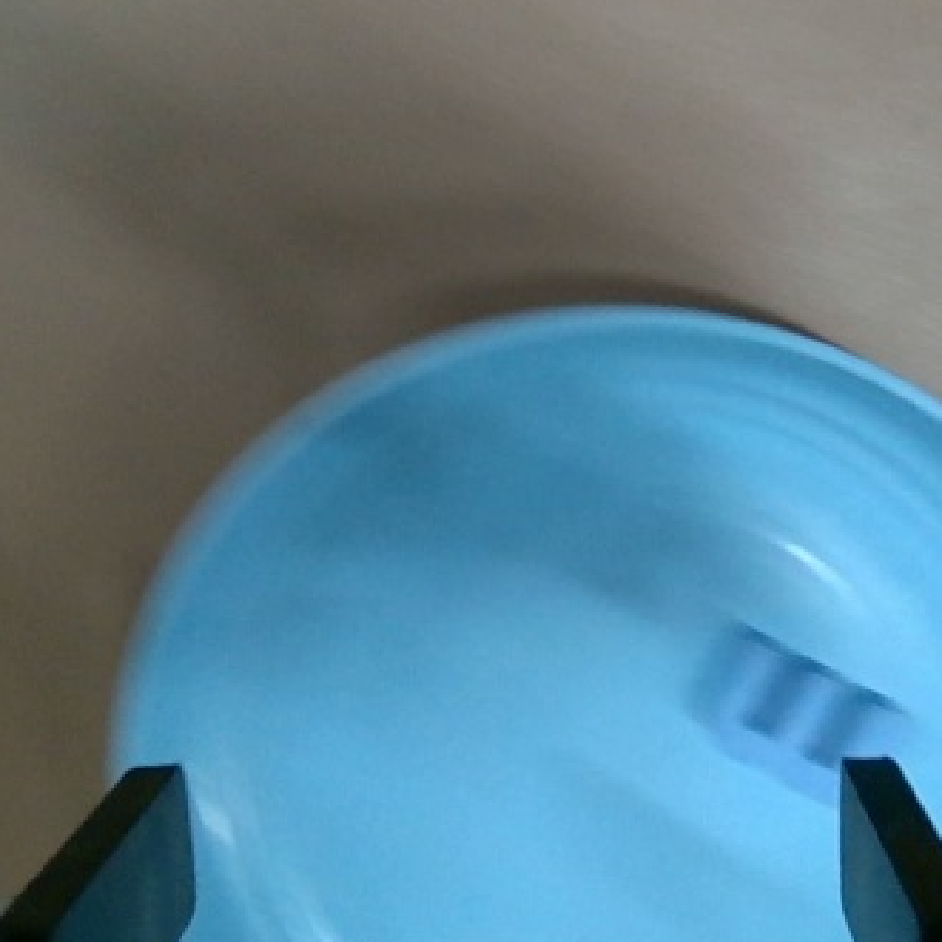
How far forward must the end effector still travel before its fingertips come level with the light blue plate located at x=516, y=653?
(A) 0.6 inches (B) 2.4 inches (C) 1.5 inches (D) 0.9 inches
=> B
